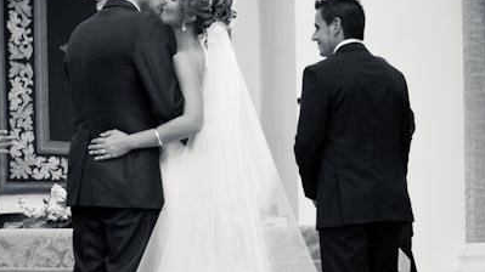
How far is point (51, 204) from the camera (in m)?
6.020
